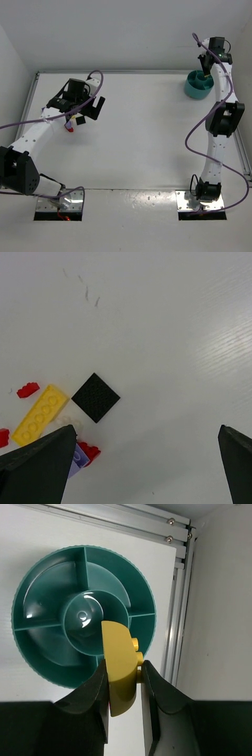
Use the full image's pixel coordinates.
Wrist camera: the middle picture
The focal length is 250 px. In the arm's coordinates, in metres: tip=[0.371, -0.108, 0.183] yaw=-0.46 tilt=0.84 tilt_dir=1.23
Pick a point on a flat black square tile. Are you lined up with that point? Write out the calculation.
Flat black square tile: pixel (96, 397)
Where the gripper would land if lowered vertically: (169, 408)
Gap right in the picture ≈ -0.096 m
Gap up in the picture ≈ 0.015 m
Picture right, in the arm's axes = (cos(yaw), sin(yaw)) = (cos(-0.46), sin(-0.46)) = (0.896, -0.444)
Picture up, in the arm's axes = (-sin(yaw), cos(yaw)) = (0.444, 0.896)
Move = gap right × picture right + gap up × picture up = -0.096 × (0.896, -0.444) + 0.015 × (0.444, 0.896) = (-0.079, 0.056) m
Goal = tip + move = (0.371, -0.108) + (-0.079, 0.056) = (0.292, -0.052) m
Length of the move = √((-0.079)² + 0.056²) = 0.097 m
Lined up (within 0.02 m)? 0.097 ≥ 0.02, so no
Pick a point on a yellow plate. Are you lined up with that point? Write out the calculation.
Yellow plate: pixel (40, 414)
Where the gripper would land if lowered vertically: (169, 408)
Gap right in the picture ≈ -0.172 m
Gap up in the picture ≈ -0.007 m
Picture right, in the arm's axes = (cos(yaw), sin(yaw)) = (cos(-0.46), sin(-0.46)) = (0.896, -0.444)
Picture up, in the arm's axes = (-sin(yaw), cos(yaw)) = (0.444, 0.896)
Move = gap right × picture right + gap up × picture up = -0.172 × (0.896, -0.444) + (-0.007) × (0.444, 0.896) = (-0.157, 0.070) m
Goal = tip + move = (0.371, -0.108) + (-0.157, 0.070) = (0.214, -0.038) m
Length of the move = √((-0.157)² + 0.070²) = 0.172 m
Lined up (within 0.02 m)? 0.172 ≥ 0.02, so no
